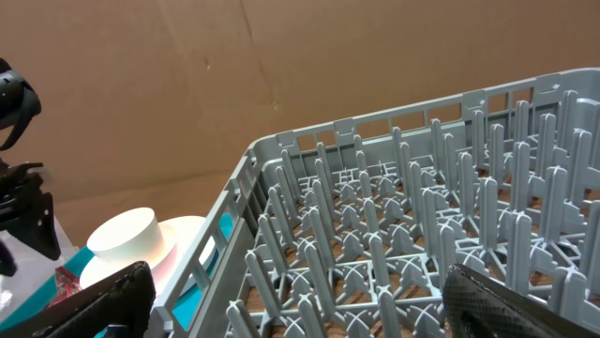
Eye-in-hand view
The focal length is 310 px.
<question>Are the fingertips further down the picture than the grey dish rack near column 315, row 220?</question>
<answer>yes</answer>
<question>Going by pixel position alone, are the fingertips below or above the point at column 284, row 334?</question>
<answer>above</answer>
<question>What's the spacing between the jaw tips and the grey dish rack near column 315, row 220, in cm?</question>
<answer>20.7</answer>
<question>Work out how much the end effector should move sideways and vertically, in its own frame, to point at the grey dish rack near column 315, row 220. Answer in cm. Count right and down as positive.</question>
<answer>1.7, 10.0</answer>
